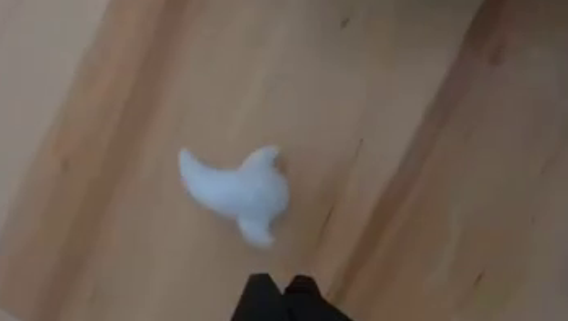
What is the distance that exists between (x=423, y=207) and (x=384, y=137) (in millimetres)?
21

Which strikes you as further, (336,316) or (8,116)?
(8,116)

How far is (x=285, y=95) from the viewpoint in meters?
0.145

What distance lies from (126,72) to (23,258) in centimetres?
6.1

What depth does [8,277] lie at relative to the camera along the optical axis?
14.5 centimetres

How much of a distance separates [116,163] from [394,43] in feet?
0.270

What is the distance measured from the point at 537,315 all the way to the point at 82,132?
0.435 feet

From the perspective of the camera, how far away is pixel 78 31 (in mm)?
150

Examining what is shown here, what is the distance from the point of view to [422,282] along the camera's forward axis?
0.140 m

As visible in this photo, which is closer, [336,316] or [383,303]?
[336,316]

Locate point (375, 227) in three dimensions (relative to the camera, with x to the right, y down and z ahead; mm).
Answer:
(24, 18, 141)

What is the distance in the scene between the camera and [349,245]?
141mm

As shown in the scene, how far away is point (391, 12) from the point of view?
145 mm

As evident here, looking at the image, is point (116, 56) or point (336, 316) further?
point (116, 56)

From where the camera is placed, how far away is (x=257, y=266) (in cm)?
14.2

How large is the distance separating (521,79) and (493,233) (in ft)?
0.133

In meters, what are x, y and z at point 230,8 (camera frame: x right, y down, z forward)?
(-0.015, -0.041, 0.148)

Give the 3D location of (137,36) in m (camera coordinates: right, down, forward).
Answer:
(-0.041, -0.034, 0.149)

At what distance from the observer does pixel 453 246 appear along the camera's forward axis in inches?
5.51

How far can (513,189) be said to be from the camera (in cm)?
14.0

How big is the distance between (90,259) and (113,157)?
3.0 cm
